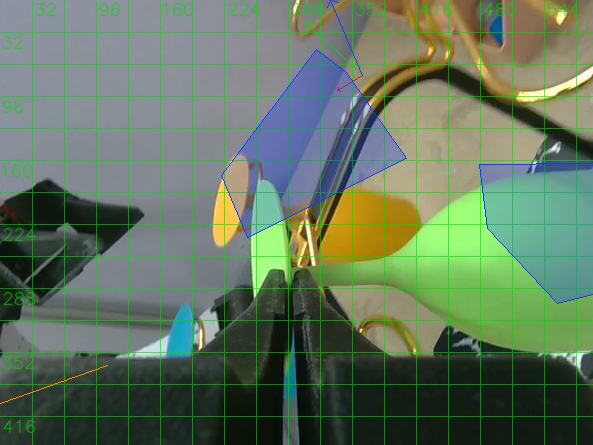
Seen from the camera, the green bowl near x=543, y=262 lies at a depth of 15.8 cm.
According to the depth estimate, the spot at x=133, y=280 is 88.9 cm from the camera.
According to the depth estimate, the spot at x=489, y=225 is 16.8 cm from the camera.
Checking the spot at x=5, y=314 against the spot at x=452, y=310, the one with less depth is the spot at x=452, y=310.
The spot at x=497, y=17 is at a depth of 47.9 cm.
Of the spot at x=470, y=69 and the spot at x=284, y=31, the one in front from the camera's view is the spot at x=470, y=69.
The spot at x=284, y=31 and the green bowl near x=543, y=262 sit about 67.2 cm from each other.
